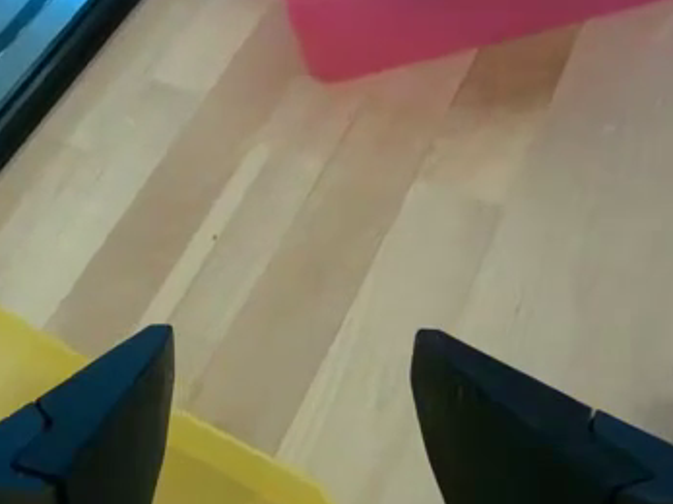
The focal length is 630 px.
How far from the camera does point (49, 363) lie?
0.265 metres

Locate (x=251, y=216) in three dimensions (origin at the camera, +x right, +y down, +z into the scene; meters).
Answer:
(-0.047, -0.019, 0.336)

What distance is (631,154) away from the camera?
335 mm

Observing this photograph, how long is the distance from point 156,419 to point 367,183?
26.4 centimetres

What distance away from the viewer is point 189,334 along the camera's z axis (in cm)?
30.4

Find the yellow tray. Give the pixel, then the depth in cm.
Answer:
(4, 365), 27.1 cm

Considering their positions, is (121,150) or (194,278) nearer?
(194,278)

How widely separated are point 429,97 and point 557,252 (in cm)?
11.5

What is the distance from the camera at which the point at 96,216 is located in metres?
0.345

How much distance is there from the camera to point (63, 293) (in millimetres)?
321

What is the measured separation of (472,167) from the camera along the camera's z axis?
340mm

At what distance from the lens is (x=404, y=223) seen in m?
0.326

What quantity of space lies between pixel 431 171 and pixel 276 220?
0.278 feet

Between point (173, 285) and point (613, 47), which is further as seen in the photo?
point (613, 47)

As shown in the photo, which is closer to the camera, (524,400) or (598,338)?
(524,400)

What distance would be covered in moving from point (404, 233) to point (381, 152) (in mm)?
54

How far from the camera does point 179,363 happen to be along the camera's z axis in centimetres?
29.6

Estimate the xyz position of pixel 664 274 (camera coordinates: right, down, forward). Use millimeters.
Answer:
(141, 10, 301)
